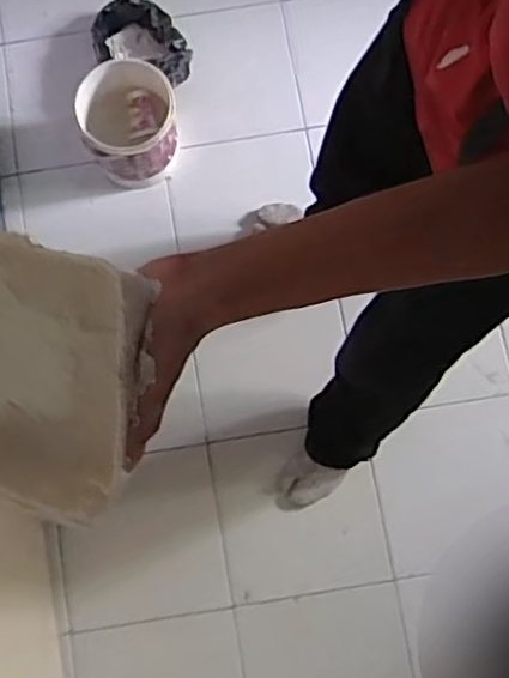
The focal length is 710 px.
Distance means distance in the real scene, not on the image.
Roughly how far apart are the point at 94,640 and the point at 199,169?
0.936 m

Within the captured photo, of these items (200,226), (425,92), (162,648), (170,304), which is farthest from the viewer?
(200,226)

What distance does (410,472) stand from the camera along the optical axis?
1.377 meters

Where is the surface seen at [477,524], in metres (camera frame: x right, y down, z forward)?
(0.426, 0.354, 1.401)

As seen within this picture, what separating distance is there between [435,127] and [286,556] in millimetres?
942

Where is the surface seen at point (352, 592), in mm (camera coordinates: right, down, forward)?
(185, 479, 1373)

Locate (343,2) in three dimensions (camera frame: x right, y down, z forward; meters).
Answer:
(0.198, -0.754, 1.583)

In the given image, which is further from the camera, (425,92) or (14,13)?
(14,13)

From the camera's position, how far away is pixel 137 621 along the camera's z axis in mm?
1312

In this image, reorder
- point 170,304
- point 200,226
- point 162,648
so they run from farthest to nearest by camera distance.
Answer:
point 200,226 > point 162,648 > point 170,304

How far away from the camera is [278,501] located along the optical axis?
1366mm

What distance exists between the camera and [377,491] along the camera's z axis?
136.6 centimetres

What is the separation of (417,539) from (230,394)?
450mm

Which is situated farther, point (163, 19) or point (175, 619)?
point (163, 19)

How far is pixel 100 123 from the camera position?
4.531 ft

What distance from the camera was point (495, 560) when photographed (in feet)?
4.681

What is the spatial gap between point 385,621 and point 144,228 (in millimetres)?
899

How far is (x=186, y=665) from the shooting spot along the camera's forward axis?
1.321m

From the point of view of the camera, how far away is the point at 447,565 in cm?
140.8

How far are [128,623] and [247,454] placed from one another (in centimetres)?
37.7

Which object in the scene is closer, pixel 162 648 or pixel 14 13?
pixel 162 648

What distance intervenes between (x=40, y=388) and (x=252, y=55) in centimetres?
125.1

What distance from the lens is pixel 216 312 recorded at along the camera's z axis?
1.501 feet
